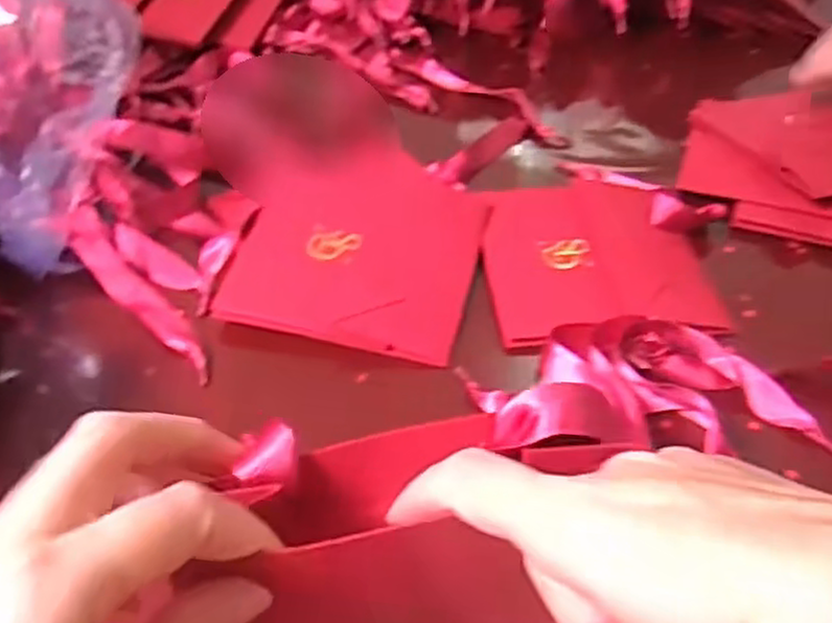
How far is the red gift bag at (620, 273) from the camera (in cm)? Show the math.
Endpoints: (487, 282), (713, 282)
Actual size ≈ 14.5 cm
Apparent size = 713 - 487 = 226 px
Focal length ≈ 780 px
Distance = focal length · actual size / apparent size = 780 · 14.5 / 226 = 50.0 cm
